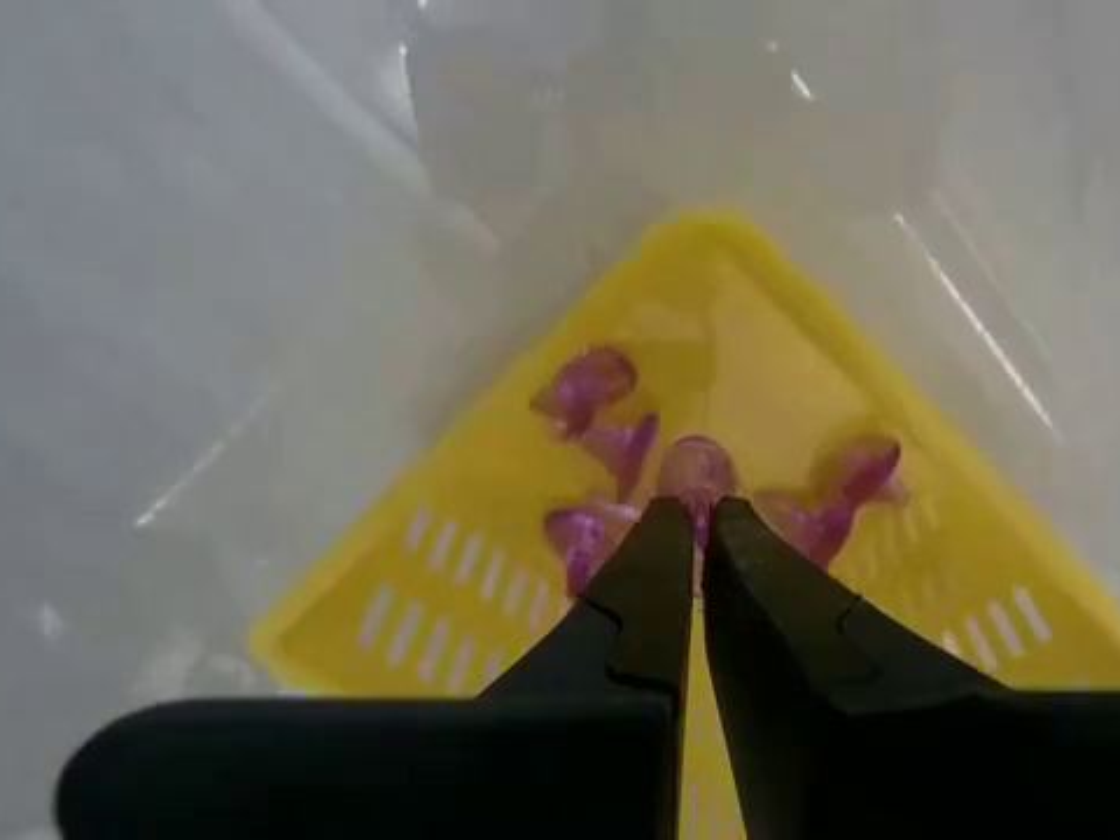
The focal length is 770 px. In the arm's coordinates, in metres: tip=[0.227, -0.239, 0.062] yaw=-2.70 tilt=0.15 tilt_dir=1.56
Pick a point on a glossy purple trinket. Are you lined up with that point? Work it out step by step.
Glossy purple trinket: at (691, 470)
Spot straight below the gripper: (703, 370)
Offset right in the picture ≈ -0.001 m
Offset up in the picture ≈ -0.024 m
Picture right, in the arm's axes = (cos(yaw), sin(yaw)) = (cos(-2.70), sin(-2.70)) = (-0.904, -0.427)
Picture up, in the arm's axes = (-sin(yaw), cos(yaw)) = (0.427, -0.904)
Move = offset right × picture right + offset up × picture up = -0.001 × (-0.904, -0.427) + (-0.024) × (0.427, -0.904) = (-0.009, 0.022) m
New position = tip + move = (0.227, -0.239) + (-0.009, 0.022) = (0.218, -0.217) m
Distance to move = √((-0.009)² + 0.022²) = 0.024 m
Lined up (within 0.02 m)? 0.024 ≥ 0.02, so no
